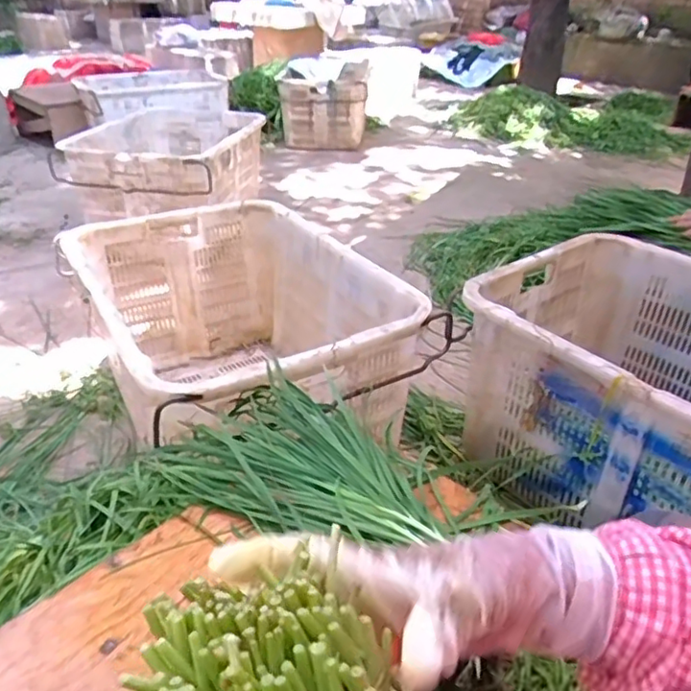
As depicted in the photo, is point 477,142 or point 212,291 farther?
point 477,142

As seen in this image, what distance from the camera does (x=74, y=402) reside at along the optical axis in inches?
47.50

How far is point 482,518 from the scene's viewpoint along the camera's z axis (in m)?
0.620

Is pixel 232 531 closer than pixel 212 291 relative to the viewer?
Yes

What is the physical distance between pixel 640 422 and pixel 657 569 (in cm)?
52.1

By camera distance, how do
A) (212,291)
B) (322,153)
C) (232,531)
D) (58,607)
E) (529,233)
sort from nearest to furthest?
(58,607) → (232,531) → (212,291) → (529,233) → (322,153)

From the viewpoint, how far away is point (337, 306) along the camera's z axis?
1.149 meters

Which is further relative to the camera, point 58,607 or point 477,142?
point 477,142

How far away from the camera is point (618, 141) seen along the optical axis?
2.593 metres

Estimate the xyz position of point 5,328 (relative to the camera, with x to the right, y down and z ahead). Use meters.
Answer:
(-0.824, -0.041, 1.451)

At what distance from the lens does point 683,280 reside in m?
1.045

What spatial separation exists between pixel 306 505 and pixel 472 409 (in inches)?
20.21

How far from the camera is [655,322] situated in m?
1.120

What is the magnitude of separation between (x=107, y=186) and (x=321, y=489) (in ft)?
4.220

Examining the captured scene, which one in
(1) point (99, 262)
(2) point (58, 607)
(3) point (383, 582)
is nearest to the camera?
(3) point (383, 582)

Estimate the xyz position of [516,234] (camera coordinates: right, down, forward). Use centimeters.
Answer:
(45.4, -29.4, 158.5)

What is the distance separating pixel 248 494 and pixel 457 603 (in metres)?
0.420

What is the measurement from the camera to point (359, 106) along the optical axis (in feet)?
8.110

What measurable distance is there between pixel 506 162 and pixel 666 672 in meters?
2.474

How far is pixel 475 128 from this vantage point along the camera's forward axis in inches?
108.23

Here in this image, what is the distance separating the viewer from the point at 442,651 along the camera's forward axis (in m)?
0.220

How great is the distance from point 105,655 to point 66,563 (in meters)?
0.179

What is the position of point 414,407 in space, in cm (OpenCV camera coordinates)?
(14.0, 12.6, 121.8)
